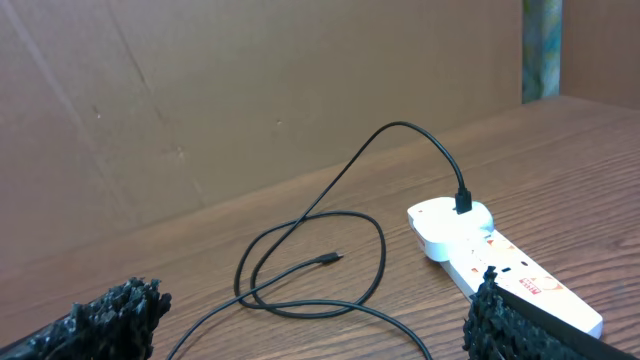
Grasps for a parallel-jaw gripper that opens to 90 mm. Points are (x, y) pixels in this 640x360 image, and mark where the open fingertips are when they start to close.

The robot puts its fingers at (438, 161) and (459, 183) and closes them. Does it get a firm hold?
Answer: No

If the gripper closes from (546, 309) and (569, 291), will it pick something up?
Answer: No

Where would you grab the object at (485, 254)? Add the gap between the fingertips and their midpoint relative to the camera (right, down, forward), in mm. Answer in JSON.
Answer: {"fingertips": [[443, 181], [464, 169]], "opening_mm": 28, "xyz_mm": [129, -3, 305]}

